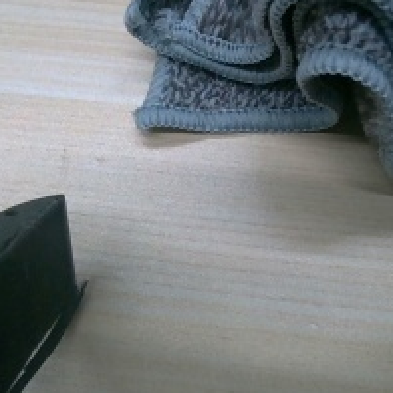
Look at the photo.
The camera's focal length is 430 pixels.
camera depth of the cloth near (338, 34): 75 mm.
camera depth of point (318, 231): 101 mm.
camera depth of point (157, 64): 122 mm.
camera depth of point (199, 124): 114 mm.
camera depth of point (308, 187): 106 mm.
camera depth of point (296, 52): 95 mm.
